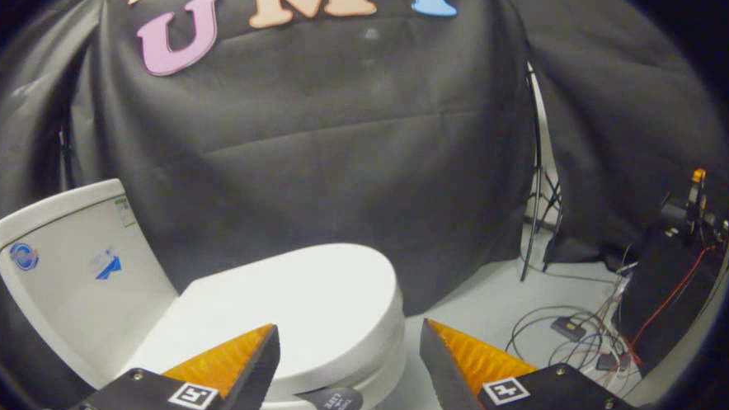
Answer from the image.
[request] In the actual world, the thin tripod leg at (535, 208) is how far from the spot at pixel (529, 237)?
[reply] roughly 24.6 cm
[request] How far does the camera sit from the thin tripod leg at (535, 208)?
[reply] roughly 93.6 cm
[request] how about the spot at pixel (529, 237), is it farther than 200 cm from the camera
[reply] no
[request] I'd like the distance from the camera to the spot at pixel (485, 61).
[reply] roughly 68.7 cm
